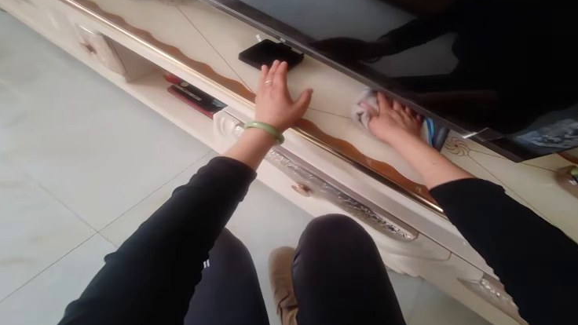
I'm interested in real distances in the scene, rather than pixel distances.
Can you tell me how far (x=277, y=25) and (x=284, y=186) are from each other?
536 mm

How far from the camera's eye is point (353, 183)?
19.30 inches

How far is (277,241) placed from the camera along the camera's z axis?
2.582 feet

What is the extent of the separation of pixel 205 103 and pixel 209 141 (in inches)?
6.25

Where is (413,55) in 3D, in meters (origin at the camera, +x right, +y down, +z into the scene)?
(0.342, -0.381, 0.608)

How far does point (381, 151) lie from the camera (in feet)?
1.384

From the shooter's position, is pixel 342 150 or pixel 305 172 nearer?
pixel 342 150

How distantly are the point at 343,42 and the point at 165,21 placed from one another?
38.3cm

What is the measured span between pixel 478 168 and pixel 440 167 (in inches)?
7.49

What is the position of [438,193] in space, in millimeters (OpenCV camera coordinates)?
(195, 51, 347)

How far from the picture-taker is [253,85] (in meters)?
0.417

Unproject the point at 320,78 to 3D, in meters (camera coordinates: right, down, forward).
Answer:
(0.064, -0.221, 0.456)

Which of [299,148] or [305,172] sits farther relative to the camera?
[305,172]

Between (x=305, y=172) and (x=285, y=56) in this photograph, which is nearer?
(x=285, y=56)

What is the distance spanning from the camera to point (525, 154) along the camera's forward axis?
537 millimetres

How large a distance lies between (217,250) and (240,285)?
0.080 meters

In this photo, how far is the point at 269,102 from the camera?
0.354 meters

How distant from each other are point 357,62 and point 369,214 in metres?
0.431

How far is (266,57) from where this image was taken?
0.436 metres

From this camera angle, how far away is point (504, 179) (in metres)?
0.484

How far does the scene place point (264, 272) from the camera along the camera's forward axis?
2.375ft
